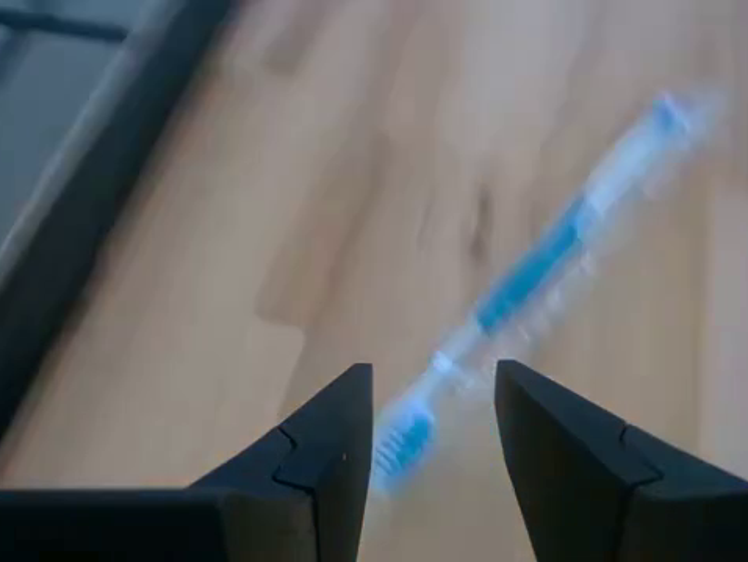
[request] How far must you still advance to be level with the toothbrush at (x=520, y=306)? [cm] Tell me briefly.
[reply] Approximately 7.1 centimeters.
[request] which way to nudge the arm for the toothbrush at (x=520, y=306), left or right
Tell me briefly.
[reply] Right, I think.
